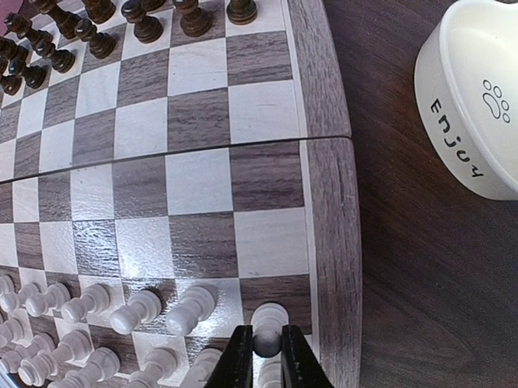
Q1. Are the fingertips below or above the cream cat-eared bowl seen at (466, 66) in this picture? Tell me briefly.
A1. The fingertips appear below the cream cat-eared bowl seen at (466, 66) in the picture.

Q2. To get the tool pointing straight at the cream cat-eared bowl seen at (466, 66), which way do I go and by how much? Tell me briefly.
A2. I'd say 12.5 cm right and 10.8 cm up.

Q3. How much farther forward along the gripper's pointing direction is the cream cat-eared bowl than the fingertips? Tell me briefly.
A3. It's 8.5 cm.

